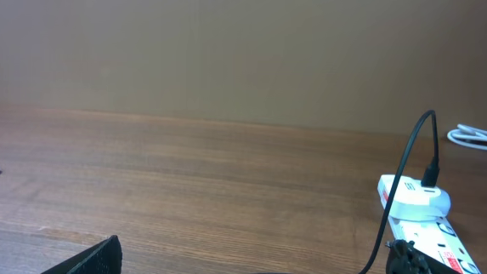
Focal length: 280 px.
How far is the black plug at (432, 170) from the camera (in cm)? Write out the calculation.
Actual size ≈ 3.6 cm
Edges: (426, 187), (438, 158)
Size in the image = √((438 - 426)² + (187 - 158)²) = 31 px
Depth = focal length · actual size / size in the image = 280 · 3.6 / 31 = 32.5 cm
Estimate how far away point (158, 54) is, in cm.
58.7
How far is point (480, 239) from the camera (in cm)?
33.2
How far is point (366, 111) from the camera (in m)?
0.578
